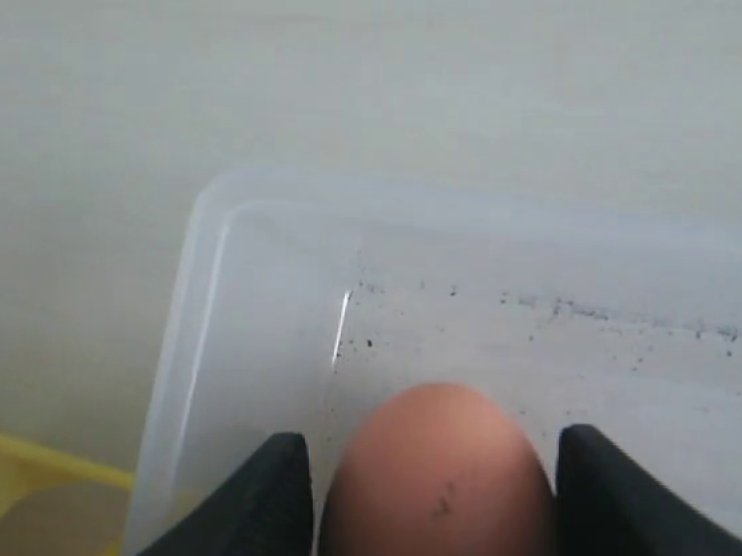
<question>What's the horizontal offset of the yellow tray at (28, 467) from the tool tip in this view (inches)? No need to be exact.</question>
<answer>left 3</answer>
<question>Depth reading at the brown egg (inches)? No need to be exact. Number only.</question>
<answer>4</answer>
